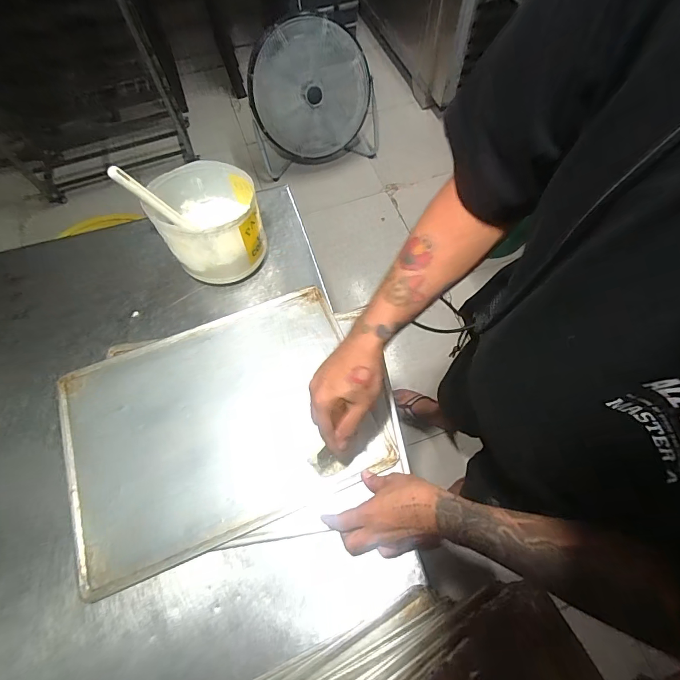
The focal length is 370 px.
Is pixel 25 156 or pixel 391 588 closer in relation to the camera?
pixel 391 588

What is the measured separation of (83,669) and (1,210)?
2.145 meters

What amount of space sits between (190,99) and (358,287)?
1519 millimetres

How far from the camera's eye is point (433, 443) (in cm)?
133.5

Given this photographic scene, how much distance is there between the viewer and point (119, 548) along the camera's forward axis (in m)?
0.500

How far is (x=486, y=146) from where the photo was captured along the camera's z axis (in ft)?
1.091

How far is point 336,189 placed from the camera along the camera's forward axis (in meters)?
1.820

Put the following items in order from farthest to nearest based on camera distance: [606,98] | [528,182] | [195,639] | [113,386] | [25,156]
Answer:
[25,156] > [113,386] > [195,639] > [528,182] > [606,98]

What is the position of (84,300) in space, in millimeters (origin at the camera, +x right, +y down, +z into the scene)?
(-463, -72, 665)

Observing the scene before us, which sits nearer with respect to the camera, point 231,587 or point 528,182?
point 528,182

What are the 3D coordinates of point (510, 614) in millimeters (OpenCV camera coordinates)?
(131, 210, 281)

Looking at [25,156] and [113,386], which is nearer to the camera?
[113,386]

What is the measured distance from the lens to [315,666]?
42.4 cm

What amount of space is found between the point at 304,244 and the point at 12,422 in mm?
564

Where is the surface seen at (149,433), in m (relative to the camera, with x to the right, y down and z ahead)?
(-0.291, 0.143, 0.562)

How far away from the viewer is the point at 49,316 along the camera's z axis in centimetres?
65.4

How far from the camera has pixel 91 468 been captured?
53.7 cm

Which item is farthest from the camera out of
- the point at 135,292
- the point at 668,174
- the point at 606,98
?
the point at 135,292

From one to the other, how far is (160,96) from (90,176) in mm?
533

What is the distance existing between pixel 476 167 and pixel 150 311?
1.876ft

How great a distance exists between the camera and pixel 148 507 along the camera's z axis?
1.701ft

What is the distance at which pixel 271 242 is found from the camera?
721mm

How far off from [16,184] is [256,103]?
1.237m
